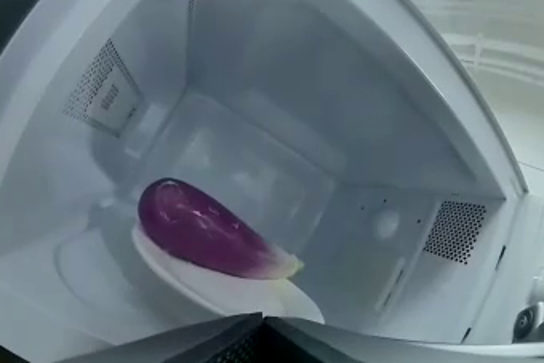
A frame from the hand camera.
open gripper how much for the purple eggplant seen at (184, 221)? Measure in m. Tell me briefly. Approximately 0.040 m.
